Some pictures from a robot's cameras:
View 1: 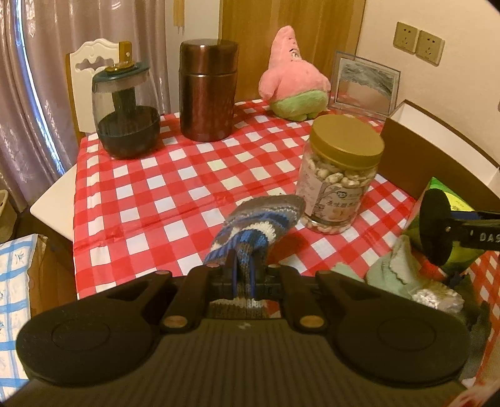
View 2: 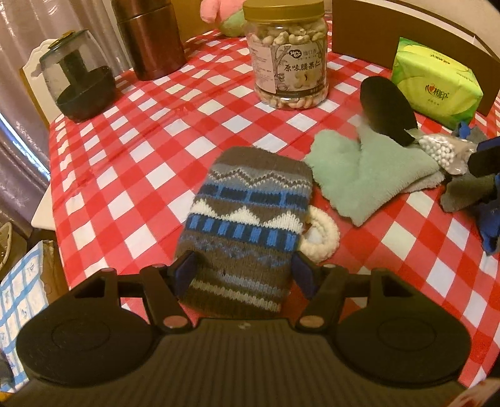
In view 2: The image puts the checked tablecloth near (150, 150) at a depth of 26.7 cm.
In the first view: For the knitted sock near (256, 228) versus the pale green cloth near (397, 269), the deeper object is the pale green cloth.
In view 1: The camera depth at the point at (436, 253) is 17.6 cm.
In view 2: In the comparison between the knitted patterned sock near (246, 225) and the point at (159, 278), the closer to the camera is the point at (159, 278).
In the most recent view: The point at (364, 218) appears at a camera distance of 16.2 cm.
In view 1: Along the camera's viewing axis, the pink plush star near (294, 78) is 46.3 cm out.
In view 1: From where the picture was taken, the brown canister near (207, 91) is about 38.4 cm away.
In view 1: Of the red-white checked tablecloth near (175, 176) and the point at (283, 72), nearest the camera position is the red-white checked tablecloth near (175, 176).
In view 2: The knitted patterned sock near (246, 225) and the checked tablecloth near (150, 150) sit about 17.3 cm from each other.
